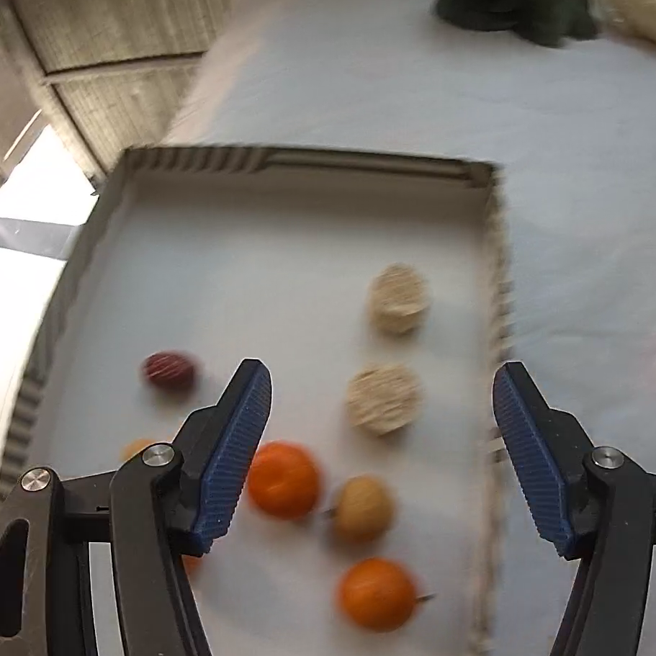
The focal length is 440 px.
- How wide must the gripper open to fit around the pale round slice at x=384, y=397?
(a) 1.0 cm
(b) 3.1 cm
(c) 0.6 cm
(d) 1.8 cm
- b
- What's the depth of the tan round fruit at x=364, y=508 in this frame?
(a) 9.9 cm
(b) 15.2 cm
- b
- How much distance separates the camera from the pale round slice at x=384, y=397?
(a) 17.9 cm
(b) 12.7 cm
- a
